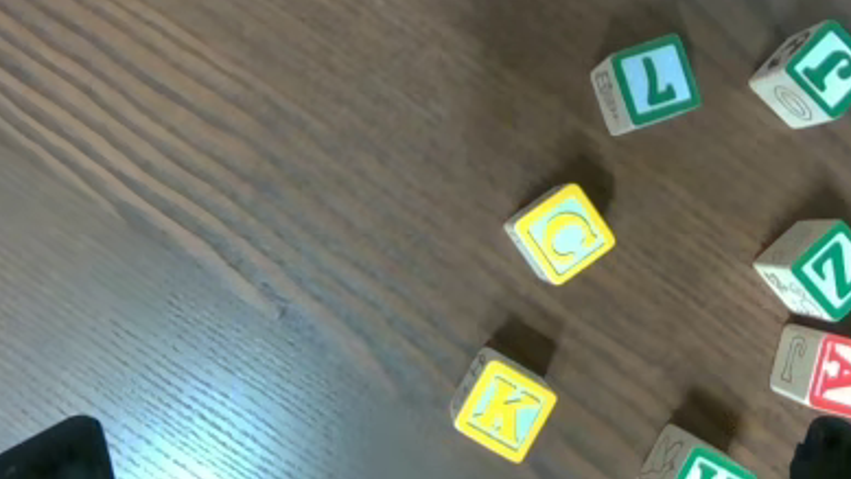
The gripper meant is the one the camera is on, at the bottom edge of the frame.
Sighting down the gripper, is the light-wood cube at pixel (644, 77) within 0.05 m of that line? no
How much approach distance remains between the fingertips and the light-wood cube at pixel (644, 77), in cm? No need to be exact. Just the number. 20
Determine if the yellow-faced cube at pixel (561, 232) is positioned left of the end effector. no
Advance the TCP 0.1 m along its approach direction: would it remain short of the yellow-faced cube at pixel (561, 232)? yes
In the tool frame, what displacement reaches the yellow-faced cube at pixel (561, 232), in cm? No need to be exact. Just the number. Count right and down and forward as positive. (4, 6, 17)
